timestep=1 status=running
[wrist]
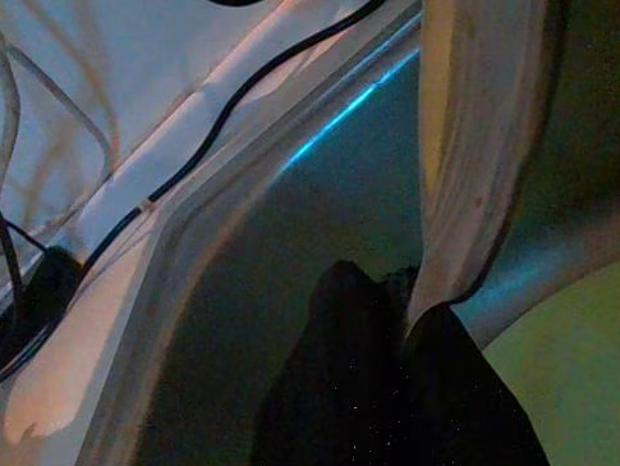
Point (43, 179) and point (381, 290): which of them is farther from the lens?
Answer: point (43, 179)
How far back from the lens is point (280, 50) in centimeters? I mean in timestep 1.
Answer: 32.3
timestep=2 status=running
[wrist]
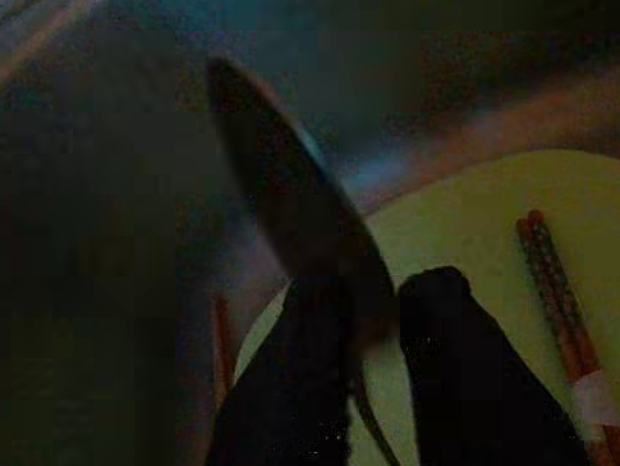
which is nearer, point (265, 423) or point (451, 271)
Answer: point (265, 423)
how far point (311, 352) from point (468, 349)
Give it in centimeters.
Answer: 2.3
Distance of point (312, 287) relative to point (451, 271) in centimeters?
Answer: 2.9
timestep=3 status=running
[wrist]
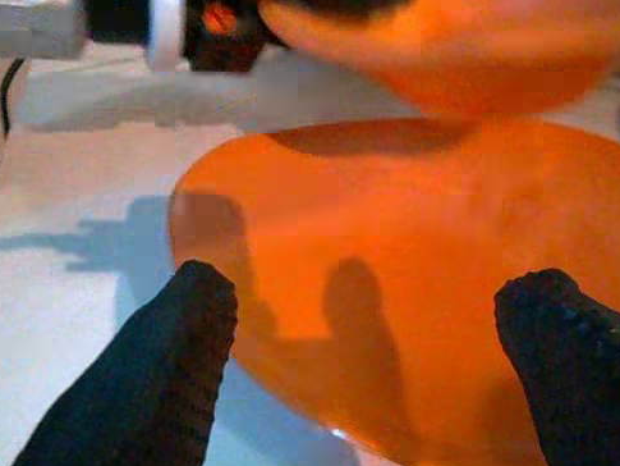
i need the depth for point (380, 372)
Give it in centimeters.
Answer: 17.0
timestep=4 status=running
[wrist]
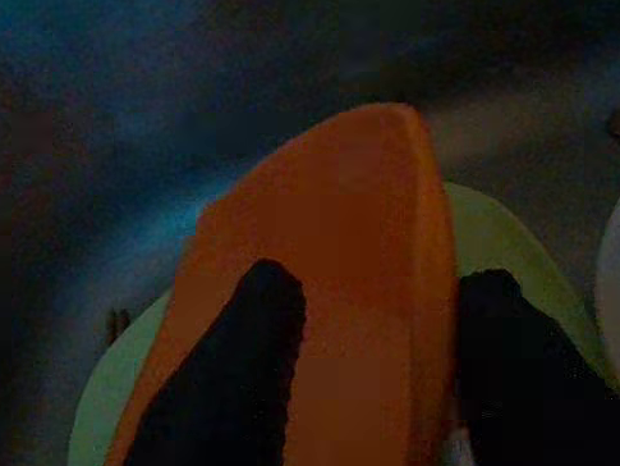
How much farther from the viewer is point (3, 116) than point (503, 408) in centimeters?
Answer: 14.4
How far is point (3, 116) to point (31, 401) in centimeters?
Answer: 11.8
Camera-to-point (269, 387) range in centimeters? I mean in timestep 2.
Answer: 6.8
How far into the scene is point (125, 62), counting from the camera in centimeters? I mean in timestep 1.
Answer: 33.7
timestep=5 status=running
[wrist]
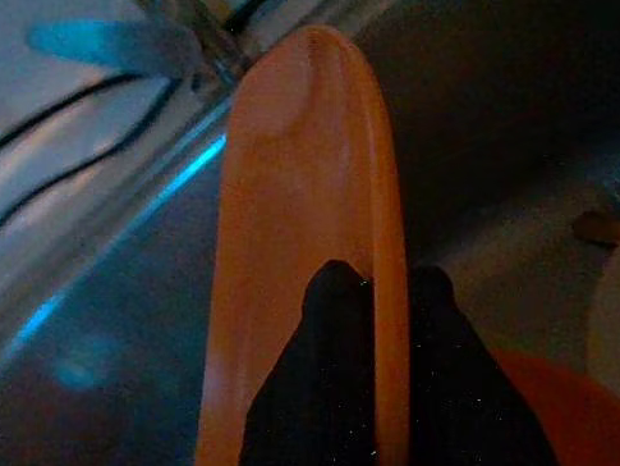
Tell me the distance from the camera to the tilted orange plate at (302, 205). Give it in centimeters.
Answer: 15.5
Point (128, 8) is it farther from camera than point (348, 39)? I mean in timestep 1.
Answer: Yes
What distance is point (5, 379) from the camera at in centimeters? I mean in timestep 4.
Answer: 22.4
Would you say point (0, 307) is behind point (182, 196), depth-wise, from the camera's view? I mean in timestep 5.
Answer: Yes
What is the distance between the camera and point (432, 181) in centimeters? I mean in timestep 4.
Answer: 11.2
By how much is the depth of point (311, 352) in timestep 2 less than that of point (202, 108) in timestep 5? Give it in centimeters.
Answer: 20.9
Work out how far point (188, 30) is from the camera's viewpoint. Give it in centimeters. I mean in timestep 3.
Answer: 18.9
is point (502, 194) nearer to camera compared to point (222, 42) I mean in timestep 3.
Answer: No
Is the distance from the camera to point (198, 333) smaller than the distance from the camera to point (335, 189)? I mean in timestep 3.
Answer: Yes
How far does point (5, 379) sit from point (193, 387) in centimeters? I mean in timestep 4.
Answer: 19.8
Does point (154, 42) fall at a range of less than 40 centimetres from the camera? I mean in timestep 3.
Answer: Yes
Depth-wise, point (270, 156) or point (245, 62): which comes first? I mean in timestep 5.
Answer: point (270, 156)
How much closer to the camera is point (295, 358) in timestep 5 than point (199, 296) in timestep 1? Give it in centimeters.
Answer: 19.5
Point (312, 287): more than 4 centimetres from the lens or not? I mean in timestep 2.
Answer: Yes
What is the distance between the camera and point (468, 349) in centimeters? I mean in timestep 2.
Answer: 7.2
